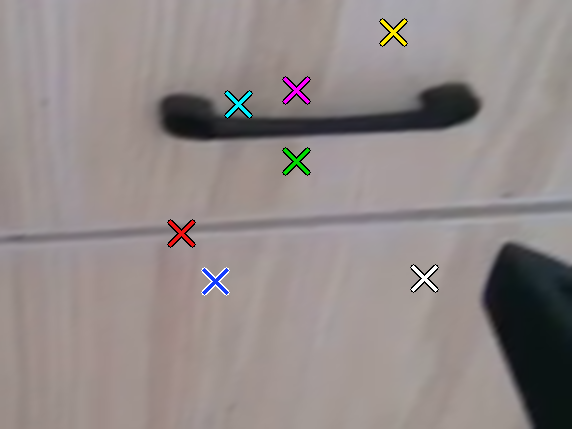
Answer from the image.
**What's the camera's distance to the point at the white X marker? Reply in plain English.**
53.0 cm, roughly.

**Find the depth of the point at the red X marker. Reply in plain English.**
Looks like 45.4 cm.

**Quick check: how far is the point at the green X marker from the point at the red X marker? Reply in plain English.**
approx 6.4 cm

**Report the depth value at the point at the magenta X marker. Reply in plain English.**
It's about 40.7 cm away.

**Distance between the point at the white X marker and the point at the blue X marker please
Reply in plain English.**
Around 11.5 cm, point to point.

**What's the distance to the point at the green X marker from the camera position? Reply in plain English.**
The camera is 43.8 cm from the point at the green X marker.

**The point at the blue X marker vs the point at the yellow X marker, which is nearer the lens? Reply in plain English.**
That's the point at the yellow X marker.

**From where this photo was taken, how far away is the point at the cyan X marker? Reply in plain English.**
The depth is 40.5 cm.

